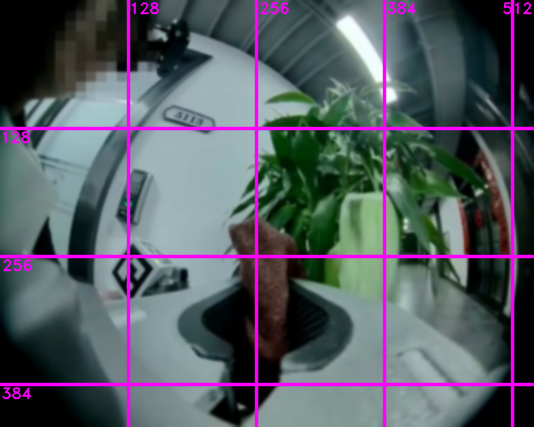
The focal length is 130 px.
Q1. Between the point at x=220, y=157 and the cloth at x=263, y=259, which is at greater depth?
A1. I think the point at x=220, y=157.

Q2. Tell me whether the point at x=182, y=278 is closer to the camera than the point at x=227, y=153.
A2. yes

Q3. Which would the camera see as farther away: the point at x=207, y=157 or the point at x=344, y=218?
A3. the point at x=207, y=157

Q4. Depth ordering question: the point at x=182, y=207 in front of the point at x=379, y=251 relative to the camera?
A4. no

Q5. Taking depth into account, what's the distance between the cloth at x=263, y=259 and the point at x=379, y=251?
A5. The distance is about 9.0 centimetres.

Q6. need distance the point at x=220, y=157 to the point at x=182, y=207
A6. About 28.2 centimetres.

